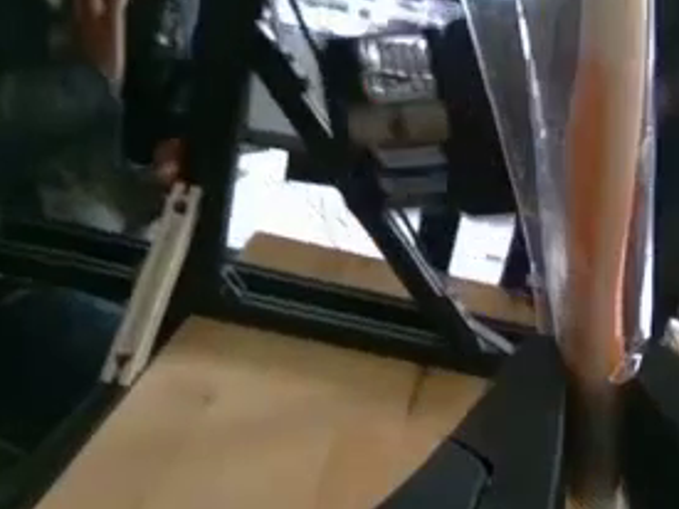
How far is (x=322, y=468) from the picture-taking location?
1.732 feet

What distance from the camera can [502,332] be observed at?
68.1cm

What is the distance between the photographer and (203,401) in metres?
0.575

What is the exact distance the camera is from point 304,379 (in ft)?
2.013

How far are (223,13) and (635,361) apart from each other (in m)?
0.526

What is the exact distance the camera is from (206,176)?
0.627 metres

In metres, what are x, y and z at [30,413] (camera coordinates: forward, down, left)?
(1.115, 0.198, 0.375)

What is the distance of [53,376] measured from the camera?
3.559 ft

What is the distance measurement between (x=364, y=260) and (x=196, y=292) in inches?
7.22

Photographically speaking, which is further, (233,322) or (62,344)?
(62,344)

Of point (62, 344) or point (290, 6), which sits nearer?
point (290, 6)

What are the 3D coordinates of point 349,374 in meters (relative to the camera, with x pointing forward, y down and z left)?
(0.628, 0.091, -0.011)

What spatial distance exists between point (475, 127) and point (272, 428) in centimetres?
37.9

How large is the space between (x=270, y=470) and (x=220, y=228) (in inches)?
8.07

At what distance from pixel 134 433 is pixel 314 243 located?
31.3 centimetres

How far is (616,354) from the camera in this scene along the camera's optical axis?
0.303 ft

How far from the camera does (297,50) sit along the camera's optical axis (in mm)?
591

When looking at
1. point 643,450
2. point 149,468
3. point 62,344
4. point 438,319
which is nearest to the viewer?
point 643,450

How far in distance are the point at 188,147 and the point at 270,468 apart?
0.242 meters

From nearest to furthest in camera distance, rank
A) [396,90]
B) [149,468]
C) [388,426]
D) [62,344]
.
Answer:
1. [396,90]
2. [149,468]
3. [388,426]
4. [62,344]

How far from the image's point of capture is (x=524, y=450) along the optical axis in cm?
7.0

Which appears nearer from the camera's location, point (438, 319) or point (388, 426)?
point (388, 426)

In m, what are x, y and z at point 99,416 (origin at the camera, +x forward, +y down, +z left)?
(0.549, 0.101, 0.145)
